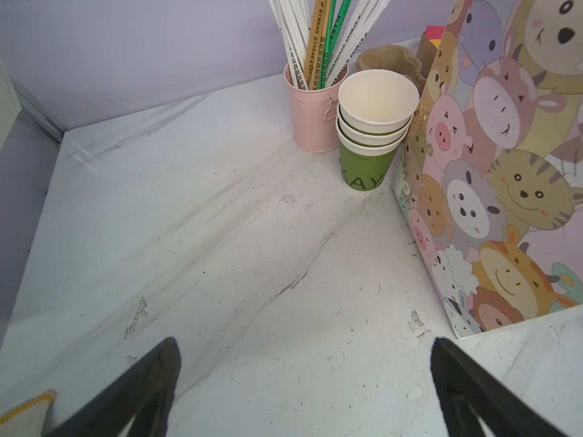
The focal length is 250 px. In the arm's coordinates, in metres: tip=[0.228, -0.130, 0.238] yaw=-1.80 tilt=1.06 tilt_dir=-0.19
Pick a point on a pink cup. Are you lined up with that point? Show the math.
Pink cup: at (313, 104)
Spot straight below the gripper: (321, 380)
Offset right in the image ≈ 0.005 m (measured in the arm's xy plane; from this camera angle, the point appears left of the landing spot)
Offset up in the image ≈ 0.306 m
Image right, in the arm's axes = (cos(yaw), sin(yaw)) = (cos(-1.80), sin(-1.80)) = (-0.227, -0.974)
Image up, in the arm's axes = (-sin(yaw), cos(yaw)) = (0.974, -0.227)
Move = offset right * image right + offset up * image up = 0.005 * (-0.227, -0.974) + 0.306 * (0.974, -0.227) = (0.297, -0.074) m
Goal = tip + move = (0.228, -0.130) + (0.297, -0.074) = (0.525, -0.204) m
Distance to move = sqrt(0.297^2 + (-0.074)^2) = 0.306 m
Lined up (within 0.02 m)? 0.306 >= 0.02, so no
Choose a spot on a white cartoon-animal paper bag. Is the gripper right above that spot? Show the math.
White cartoon-animal paper bag: at (534, 179)
Spot straight below the gripper: (321, 380)
Offset right in the image ≈ 0.137 m
Offset up in the image ≈ 0.086 m
Image right, in the arm's axes = (cos(yaw), sin(yaw)) = (cos(-1.80), sin(-1.80)) = (-0.227, -0.974)
Image up, in the arm's axes = (-sin(yaw), cos(yaw)) = (0.974, -0.227)
Move = offset right * image right + offset up * image up = 0.137 * (-0.227, -0.974) + 0.086 * (0.974, -0.227) = (0.053, -0.153) m
Goal = tip + move = (0.228, -0.130) + (0.053, -0.153) = (0.281, -0.283) m
Distance to move = sqrt(0.053^2 + (-0.153)^2) = 0.162 m
Lined up (within 0.02 m)? 0.162 >= 0.02, so no
